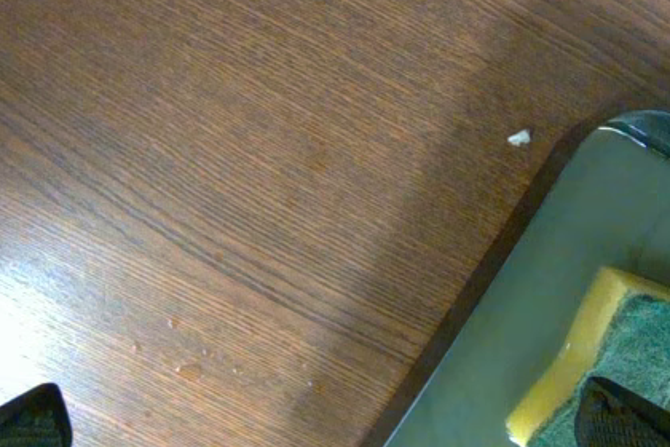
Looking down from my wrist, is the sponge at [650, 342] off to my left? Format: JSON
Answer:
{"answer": false}
